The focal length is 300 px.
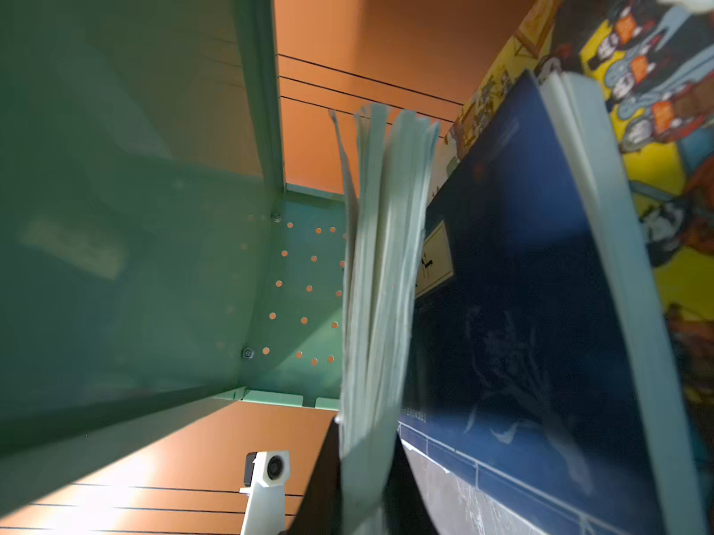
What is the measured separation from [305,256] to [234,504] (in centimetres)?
63.6

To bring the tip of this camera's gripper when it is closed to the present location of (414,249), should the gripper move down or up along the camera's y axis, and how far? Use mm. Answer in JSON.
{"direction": "up", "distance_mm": 53}

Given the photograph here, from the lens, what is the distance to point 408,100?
0.45m

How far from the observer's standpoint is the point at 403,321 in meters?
0.08

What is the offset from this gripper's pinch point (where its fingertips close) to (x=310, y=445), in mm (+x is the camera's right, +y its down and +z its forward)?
(-109, 333, 605)

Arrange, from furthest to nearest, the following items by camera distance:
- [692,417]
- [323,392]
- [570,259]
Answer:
[323,392]
[570,259]
[692,417]

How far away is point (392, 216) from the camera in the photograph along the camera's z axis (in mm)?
81

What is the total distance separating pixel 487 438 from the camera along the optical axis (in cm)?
11.8

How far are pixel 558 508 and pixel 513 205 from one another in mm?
89

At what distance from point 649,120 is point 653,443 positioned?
7.7 centimetres

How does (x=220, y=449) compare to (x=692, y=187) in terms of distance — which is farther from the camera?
(x=220, y=449)

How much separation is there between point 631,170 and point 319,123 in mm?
500

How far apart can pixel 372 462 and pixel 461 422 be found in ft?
0.27

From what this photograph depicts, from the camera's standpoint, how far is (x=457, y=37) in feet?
1.14

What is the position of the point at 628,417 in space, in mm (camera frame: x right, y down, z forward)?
(64, 33, 71)

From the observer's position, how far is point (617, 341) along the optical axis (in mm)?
75

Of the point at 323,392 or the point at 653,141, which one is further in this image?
the point at 323,392

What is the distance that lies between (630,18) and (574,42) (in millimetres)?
20

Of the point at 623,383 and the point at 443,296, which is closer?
the point at 623,383

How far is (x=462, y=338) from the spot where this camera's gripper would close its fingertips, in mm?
69

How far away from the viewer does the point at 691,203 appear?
0.07 meters

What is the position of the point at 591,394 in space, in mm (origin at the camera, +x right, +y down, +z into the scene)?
(62, 31, 79)

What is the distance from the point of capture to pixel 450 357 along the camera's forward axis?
152 millimetres

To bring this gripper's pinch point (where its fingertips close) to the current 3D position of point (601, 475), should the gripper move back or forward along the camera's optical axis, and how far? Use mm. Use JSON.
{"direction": "back", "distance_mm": 22}

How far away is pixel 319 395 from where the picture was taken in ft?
0.91

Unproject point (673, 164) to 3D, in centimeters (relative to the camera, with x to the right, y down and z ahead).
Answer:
(8.1, -2.4, 7.4)

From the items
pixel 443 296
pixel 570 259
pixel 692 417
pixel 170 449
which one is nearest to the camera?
pixel 692 417
